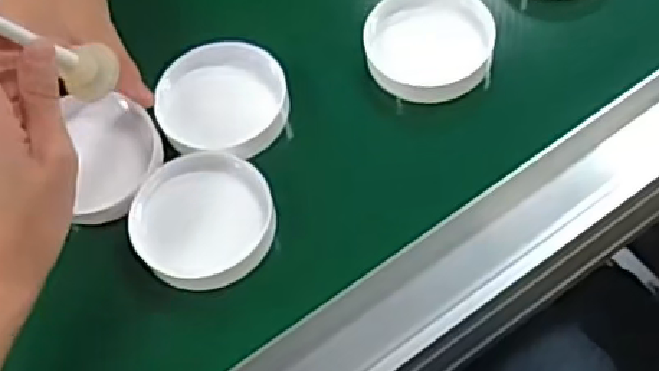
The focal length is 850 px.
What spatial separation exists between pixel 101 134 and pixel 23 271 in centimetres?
12.7

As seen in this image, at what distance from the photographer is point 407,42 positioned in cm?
53.1

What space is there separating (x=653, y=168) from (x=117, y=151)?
0.305 m

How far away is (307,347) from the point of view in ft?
1.443

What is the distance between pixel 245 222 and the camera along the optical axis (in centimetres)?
46.8

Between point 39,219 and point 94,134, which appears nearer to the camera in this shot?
point 39,219

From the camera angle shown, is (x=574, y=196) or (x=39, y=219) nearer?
(x=39, y=219)

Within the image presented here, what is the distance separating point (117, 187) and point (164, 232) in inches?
1.82

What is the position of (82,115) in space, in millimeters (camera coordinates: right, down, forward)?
(-146, -41, 515)

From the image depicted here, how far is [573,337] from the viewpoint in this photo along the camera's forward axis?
52.9 cm

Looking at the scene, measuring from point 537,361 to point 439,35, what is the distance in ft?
0.684

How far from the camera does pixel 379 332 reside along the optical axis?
0.442 metres

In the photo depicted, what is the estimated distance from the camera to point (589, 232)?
1.527ft

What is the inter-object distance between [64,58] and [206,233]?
0.381 feet

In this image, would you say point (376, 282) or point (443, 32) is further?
point (443, 32)

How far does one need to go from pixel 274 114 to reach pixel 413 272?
13.5cm

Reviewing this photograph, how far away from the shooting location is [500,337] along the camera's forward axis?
0.493 m

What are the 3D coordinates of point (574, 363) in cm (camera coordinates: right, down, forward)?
(14.9, 10.8, 50.6)

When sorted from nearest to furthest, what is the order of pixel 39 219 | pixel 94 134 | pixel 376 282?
pixel 39 219 < pixel 376 282 < pixel 94 134

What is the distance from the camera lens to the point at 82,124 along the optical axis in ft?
1.678

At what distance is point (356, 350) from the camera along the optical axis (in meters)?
0.440

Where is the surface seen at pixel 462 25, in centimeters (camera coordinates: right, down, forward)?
(8.3, -9.9, 52.9)

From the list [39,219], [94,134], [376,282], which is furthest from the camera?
[94,134]
